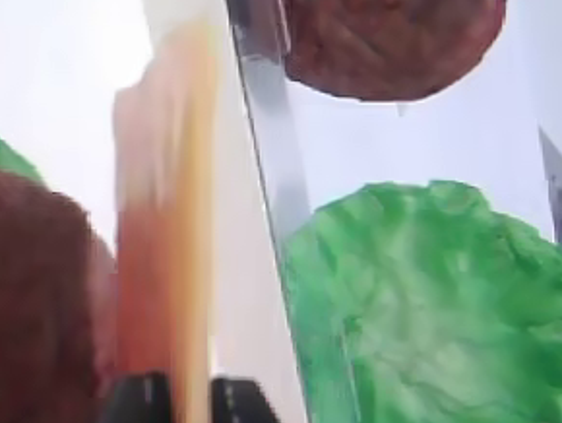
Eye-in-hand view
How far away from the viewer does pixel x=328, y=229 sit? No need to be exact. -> About 34 cm.
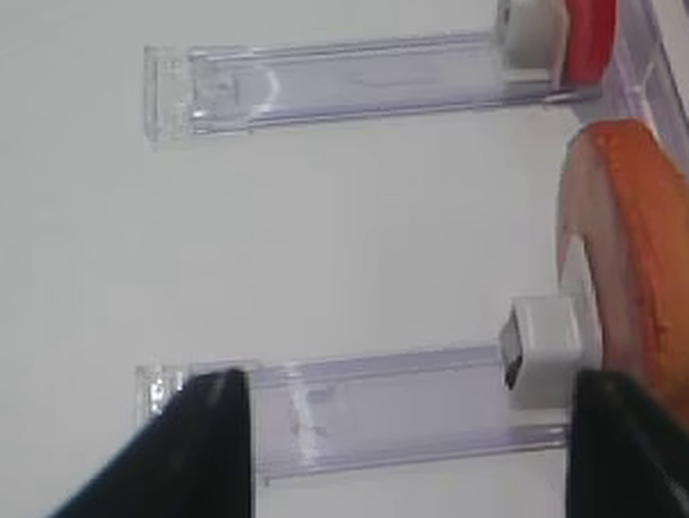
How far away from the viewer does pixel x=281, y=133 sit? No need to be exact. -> About 39 cm.
